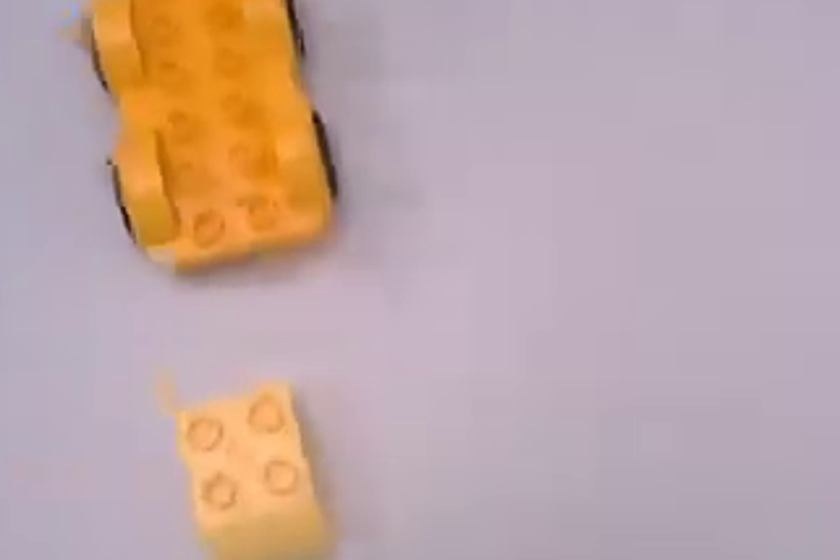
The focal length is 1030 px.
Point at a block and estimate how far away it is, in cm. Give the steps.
Position in the image: (260, 522)
Endpoints: (192, 502), (310, 468)
Size in pixels = sqrt((310 - 192)^2 + (502 - 468)^2) = 123 px
Actual size: about 3.2 cm
Depth = focal length * actual size / size in pixels = 1030 * 3.2 / 123 = 26.8 cm
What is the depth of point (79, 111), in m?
0.311
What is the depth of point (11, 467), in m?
0.284
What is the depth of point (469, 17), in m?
0.320
